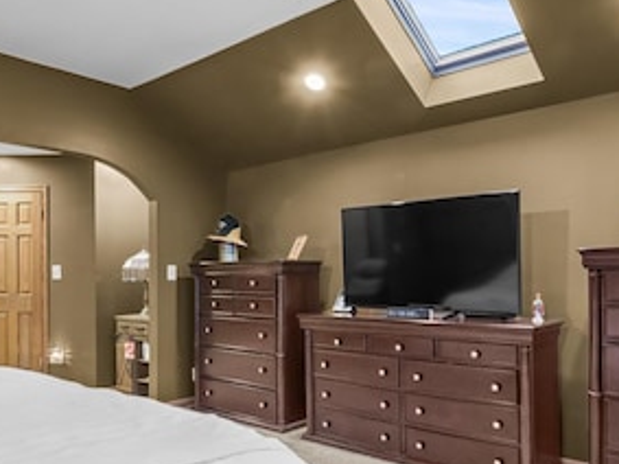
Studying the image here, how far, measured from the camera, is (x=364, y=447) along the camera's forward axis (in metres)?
3.80

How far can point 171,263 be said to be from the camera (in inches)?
193

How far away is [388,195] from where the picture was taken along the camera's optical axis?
4486 millimetres

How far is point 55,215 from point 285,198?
2.44m

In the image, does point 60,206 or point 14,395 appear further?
point 60,206

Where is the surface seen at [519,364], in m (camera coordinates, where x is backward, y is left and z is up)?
(-3.21, -1.10, -0.71)

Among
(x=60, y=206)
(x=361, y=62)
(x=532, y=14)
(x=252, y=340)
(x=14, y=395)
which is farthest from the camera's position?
(x=60, y=206)

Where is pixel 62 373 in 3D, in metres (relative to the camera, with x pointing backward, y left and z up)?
(-5.70, 2.49, -1.42)

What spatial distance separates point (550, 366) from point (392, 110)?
1945 mm

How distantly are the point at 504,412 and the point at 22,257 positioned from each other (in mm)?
4717

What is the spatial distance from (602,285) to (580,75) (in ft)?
4.10

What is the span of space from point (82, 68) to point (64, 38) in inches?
20.0

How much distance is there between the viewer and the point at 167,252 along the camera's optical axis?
4875mm

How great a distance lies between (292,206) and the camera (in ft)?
16.6

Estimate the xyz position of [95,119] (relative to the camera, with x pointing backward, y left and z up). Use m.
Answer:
(-4.36, 1.59, 0.82)

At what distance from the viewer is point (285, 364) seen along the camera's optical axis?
4.40 metres

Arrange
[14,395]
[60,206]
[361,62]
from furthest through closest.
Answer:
1. [60,206]
2. [361,62]
3. [14,395]

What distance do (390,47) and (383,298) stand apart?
5.23ft

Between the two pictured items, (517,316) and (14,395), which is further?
(517,316)

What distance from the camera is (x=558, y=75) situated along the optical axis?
3574 millimetres

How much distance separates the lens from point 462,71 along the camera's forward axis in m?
4.03

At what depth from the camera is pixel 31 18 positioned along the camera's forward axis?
11.1 feet

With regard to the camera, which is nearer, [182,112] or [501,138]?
[501,138]
